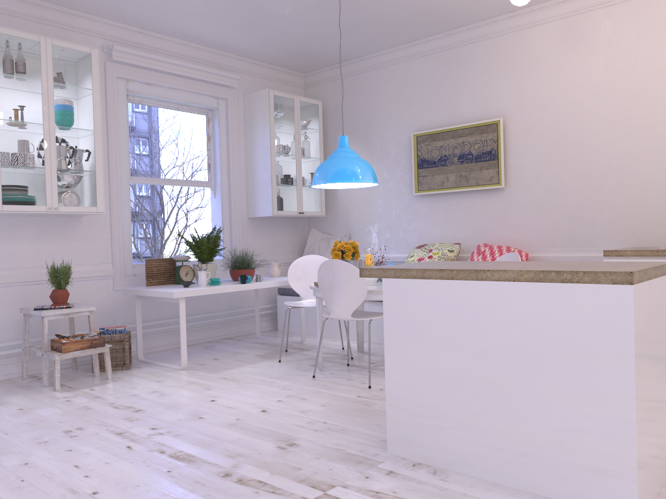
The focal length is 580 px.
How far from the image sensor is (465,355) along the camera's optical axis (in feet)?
7.67

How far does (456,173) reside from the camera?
5.50 m

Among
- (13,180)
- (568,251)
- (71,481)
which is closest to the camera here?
(71,481)

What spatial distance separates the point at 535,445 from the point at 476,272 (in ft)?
2.24

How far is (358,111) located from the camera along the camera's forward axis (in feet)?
20.8

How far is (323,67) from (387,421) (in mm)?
4868

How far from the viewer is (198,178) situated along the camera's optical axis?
19.4 feet

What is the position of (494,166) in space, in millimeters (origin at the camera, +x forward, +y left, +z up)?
(5249, -1471, 761)

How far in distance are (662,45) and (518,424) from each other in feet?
11.8

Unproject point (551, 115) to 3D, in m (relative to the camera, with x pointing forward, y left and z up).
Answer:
(4.96, -1.88, 1.15)

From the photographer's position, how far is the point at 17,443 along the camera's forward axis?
9.52 feet

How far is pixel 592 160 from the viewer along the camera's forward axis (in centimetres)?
475

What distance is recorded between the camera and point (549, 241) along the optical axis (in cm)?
501

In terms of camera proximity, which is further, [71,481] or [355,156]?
[355,156]

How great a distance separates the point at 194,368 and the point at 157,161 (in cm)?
214

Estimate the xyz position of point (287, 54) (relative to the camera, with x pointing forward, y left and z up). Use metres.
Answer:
(6.07, 0.48, 2.05)

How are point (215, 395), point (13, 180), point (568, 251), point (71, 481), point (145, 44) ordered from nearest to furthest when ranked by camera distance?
1. point (71, 481)
2. point (215, 395)
3. point (13, 180)
4. point (568, 251)
5. point (145, 44)

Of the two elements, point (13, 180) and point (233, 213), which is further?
point (233, 213)

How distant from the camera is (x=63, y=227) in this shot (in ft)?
15.5

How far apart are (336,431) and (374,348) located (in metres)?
2.18

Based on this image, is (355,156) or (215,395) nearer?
(215,395)

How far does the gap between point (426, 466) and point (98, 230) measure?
3.64 metres

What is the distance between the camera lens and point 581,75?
4.78 metres
